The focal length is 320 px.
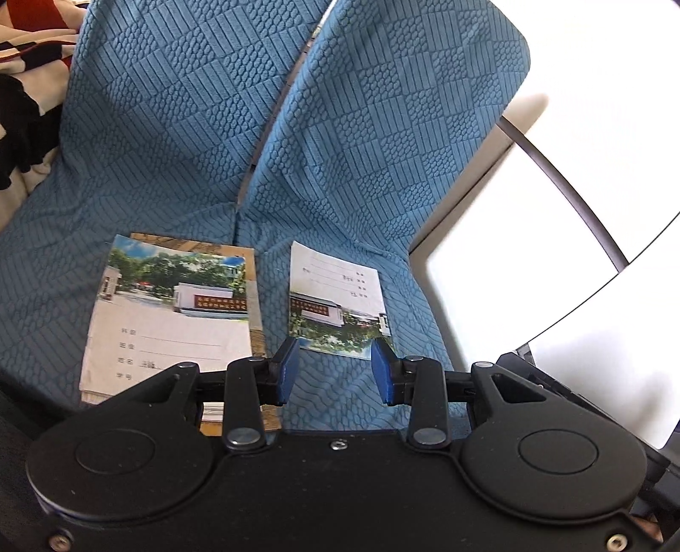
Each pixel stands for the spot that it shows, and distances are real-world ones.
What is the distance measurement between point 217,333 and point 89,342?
139 mm

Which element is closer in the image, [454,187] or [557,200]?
[557,200]

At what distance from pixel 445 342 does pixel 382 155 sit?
1.356 feet

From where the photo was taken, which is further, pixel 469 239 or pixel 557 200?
pixel 469 239

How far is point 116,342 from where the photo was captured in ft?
0.804

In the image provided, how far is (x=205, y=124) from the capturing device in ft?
1.356

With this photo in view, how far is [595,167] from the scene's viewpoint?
398 mm

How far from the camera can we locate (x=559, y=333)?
1.396 feet

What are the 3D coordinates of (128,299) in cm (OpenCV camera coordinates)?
(-22.0, 3.3, 27.9)

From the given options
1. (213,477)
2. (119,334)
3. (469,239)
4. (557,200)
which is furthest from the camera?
(469,239)

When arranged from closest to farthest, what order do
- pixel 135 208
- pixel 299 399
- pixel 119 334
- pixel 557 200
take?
pixel 119 334 < pixel 299 399 < pixel 135 208 < pixel 557 200

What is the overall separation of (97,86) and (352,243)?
55.1 cm

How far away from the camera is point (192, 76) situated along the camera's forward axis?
35.7 cm

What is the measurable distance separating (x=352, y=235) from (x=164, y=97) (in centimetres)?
40.3

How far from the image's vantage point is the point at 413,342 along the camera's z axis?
1.709 feet

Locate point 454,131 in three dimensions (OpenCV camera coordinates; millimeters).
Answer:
(204, -241, 495)

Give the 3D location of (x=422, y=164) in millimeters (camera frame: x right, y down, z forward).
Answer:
(151, -186, 535)

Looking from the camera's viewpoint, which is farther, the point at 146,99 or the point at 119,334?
the point at 146,99

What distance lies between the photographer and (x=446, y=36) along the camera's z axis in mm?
365

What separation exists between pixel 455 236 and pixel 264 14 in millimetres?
588

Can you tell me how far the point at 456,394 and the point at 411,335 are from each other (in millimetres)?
450

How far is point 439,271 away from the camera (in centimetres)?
71.6

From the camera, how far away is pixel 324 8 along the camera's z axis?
318mm
